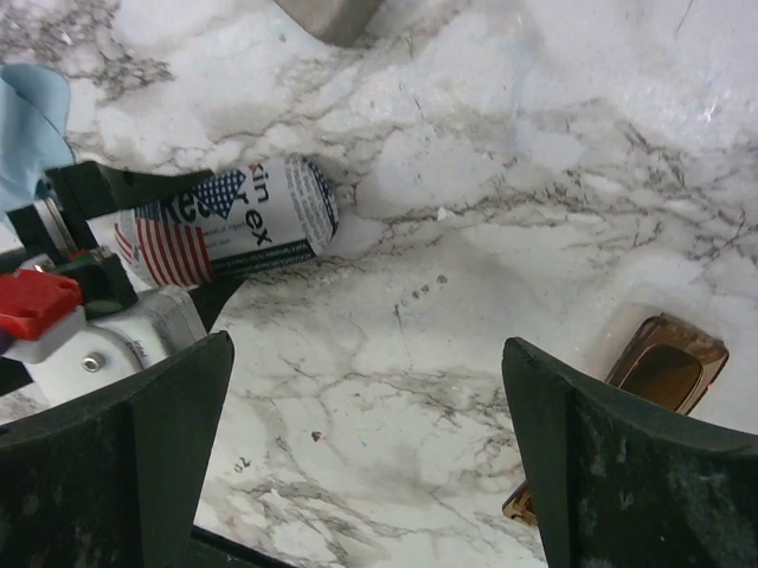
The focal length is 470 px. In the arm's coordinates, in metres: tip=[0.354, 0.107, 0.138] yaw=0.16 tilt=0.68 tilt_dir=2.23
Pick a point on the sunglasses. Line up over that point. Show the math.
Sunglasses: at (666, 369)
Spot straight below the gripper: (453, 263)
Gap right in the image ≈ 0.107 m
Gap up in the image ≈ -0.039 m
Image right, in the arm's axes = (cos(yaw), sin(yaw)) = (cos(0.16), sin(0.16)) = (0.987, 0.159)
Image up, in the arm's axes = (-sin(yaw), cos(yaw)) = (-0.159, 0.987)
Move = gap right × image right + gap up × image up = 0.107 × (0.987, 0.159) + (-0.039) × (-0.159, 0.987) = (0.112, -0.021) m
Goal = tip + move = (0.354, 0.107) + (0.112, -0.021) = (0.466, 0.086) m
Length of the move = √(0.112² + (-0.021)²) = 0.114 m
Lined up already (within 0.02 m)? 0.114 ≥ 0.02, so no
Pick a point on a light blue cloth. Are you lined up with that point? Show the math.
Light blue cloth: at (25, 118)
Spot straight below the gripper: (453, 263)
Gap right in the image ≈ -0.311 m
Gap up in the image ≈ 0.090 m
Image right, in the arm's axes = (cos(yaw), sin(yaw)) = (cos(0.16), sin(0.16)) = (0.987, 0.159)
Image up, in the arm's axes = (-sin(yaw), cos(yaw)) = (-0.159, 0.987)
Move = gap right × image right + gap up × image up = -0.311 × (0.987, 0.159) + 0.090 × (-0.159, 0.987) = (-0.321, 0.039) m
Goal = tip + move = (0.354, 0.107) + (-0.321, 0.039) = (0.033, 0.146) m
Length of the move = √((-0.321)² + 0.039²) = 0.323 m
Lined up (within 0.02 m)? 0.323 ≥ 0.02, so no
